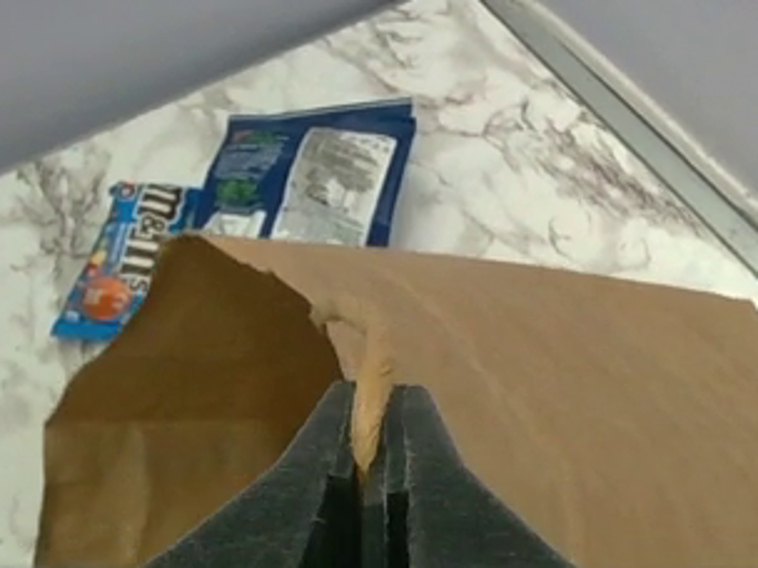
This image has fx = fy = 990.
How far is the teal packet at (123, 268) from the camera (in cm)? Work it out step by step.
Physical size ≈ 11.1 cm
Opposite edges: (94, 339), (159, 185)
Apparent size = √((159 − 94)² + (339 − 185)²) = 167 px
Depth = focal length × physical size / apparent size = 990 × 11.1 / 167 = 65.8 cm
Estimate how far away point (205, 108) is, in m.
0.72
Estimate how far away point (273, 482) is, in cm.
10.1
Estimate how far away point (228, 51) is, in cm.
75.9
